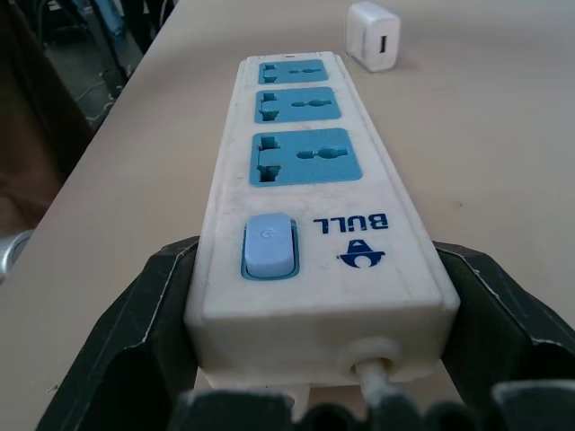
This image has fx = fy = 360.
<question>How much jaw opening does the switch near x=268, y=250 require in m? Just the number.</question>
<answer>0.011</answer>
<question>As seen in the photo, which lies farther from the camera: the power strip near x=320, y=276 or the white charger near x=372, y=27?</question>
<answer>white charger</answer>
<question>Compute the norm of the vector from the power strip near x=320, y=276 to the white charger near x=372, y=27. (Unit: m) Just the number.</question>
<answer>0.222</answer>
